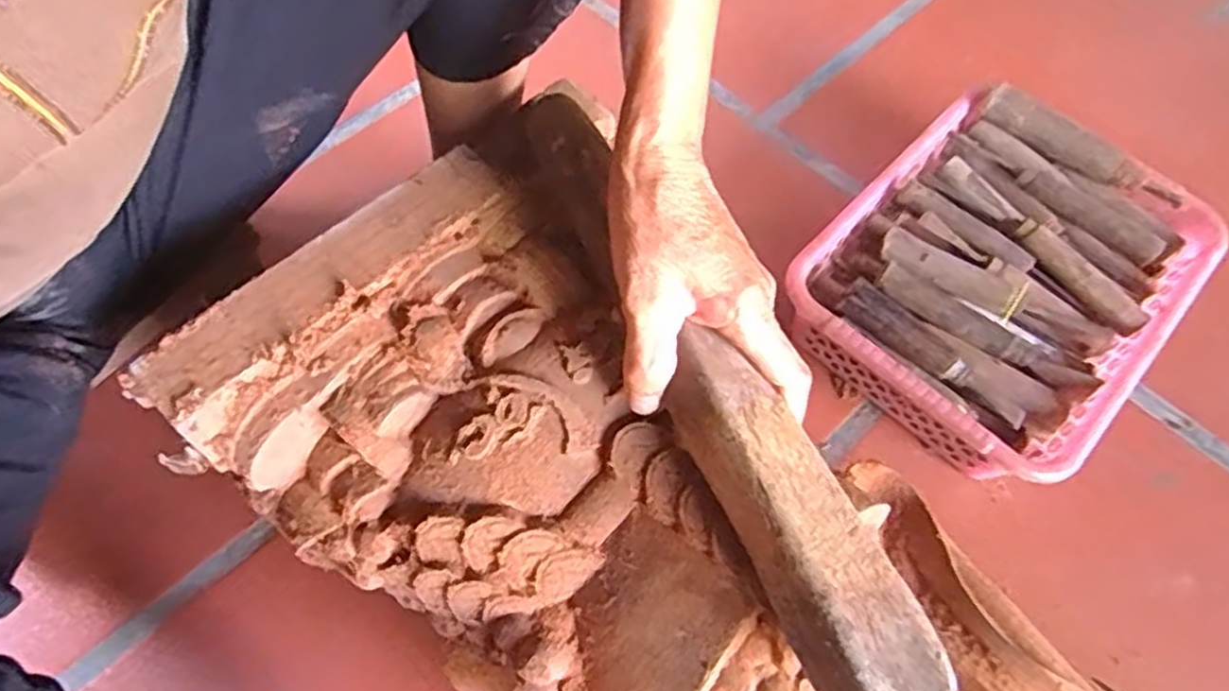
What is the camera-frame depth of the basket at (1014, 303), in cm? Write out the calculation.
Opposite edges: (1098, 134), (901, 423)
Real size parallel to the image plane ≈ 28.4 cm
Size in pixels = √((1098 - 901)² + (423 - 134)²) = 350 px
Focal length ≈ 760 px
Depth = focal length × real size / size in pixels = 760 × 28.4 / 350 = 61.7 cm
